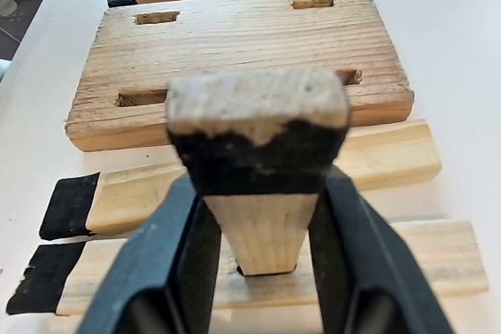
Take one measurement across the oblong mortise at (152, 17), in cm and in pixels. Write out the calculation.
True size ~ 3.4 cm
Endpoints: (134, 19), (177, 16)
Apparent size = sqrt((177 - 134)**2 + (19 - 16)**2) = 43 px
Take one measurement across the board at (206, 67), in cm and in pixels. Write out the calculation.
True size ~ 21.0 cm
Endpoints: (79, 80), (395, 50)
Apparent size = sqrt((395 - 79)**2 + (80 - 50)**2) = 317 px
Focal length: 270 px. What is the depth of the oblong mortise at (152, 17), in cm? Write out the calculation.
Distance = focal length * true size / apparent size = 270 * 3.4 / 43 = 21.3 cm
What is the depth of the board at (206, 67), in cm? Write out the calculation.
Distance = focal length * true size / apparent size = 270 * 21.0 / 317 = 17.9 cm
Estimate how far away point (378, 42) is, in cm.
18.0
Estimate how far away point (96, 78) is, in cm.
18.1
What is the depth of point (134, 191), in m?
0.14
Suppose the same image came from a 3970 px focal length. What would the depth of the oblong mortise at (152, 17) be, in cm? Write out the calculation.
Distance = focal length * true size / apparent size = 3970 * 3.4 / 43 = 313.9 cm
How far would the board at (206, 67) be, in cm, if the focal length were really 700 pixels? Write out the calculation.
Distance = focal length * true size / apparent size = 700 * 21.0 / 317 = 46.4 cm
